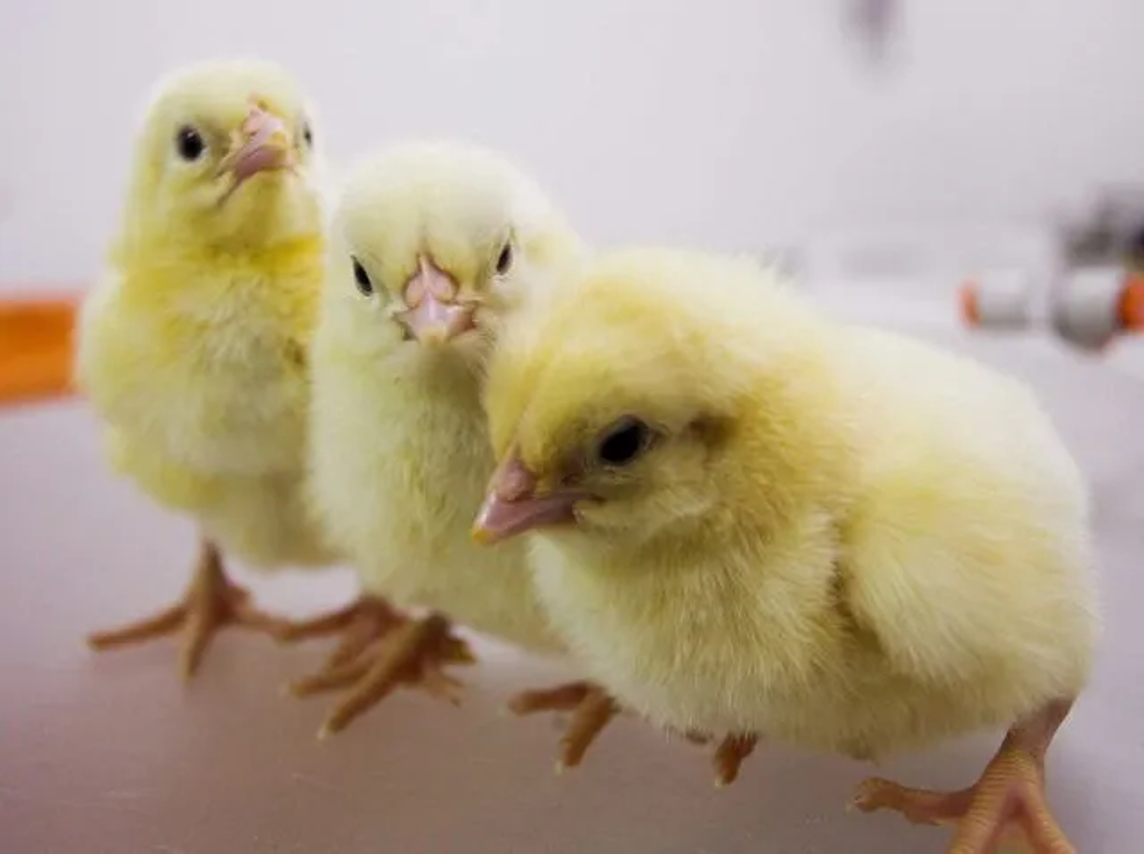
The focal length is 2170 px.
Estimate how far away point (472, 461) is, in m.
0.31
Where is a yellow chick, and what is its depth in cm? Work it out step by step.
Pixel: (215, 333)
Opposite edges: (188, 676), (220, 65)
Size in pixels = sqrt((220 - 188)**2 + (676 - 65)**2) = 612 px
Real size ~ 9.5 cm
Distance from the camera = focal length * real size / size in pixels = 2170 * 9.5 / 612 = 33.7 cm
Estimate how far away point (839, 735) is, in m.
0.29
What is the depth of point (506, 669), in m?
0.38
